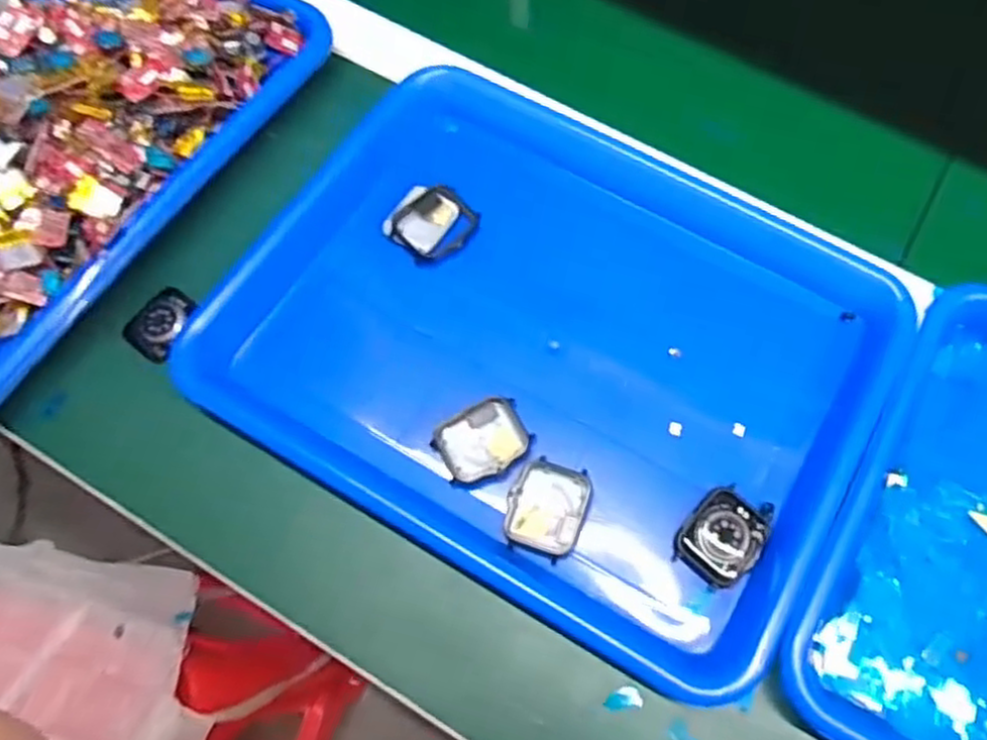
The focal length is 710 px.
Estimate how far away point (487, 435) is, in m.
0.368
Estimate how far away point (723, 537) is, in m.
0.350
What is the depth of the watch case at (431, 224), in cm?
42.3
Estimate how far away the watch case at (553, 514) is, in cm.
35.8
